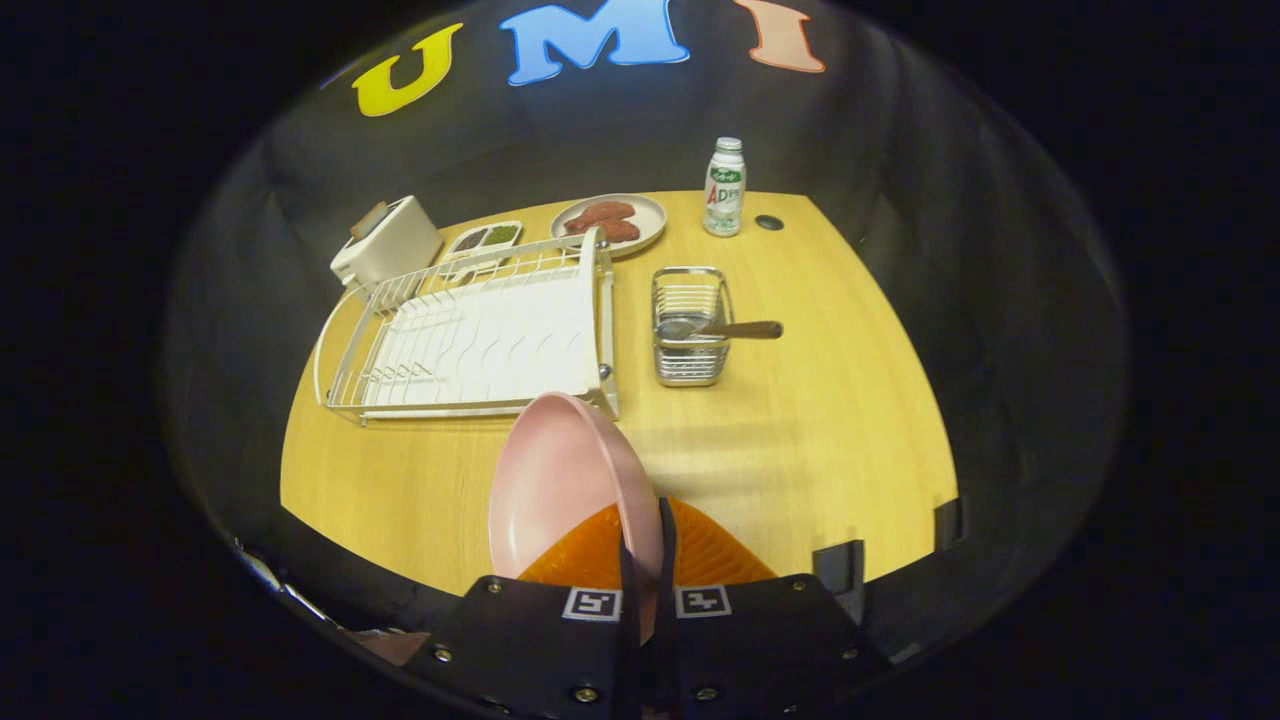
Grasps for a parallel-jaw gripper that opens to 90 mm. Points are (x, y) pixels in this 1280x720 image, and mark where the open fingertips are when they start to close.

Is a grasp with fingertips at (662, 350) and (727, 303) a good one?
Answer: No

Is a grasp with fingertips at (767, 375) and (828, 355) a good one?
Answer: No

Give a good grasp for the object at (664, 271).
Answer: [[650, 336], [740, 315]]

